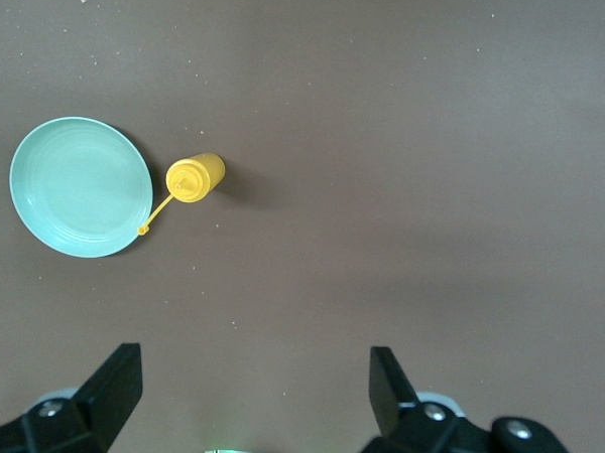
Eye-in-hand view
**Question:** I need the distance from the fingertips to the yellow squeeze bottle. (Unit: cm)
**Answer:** ~28.0 cm

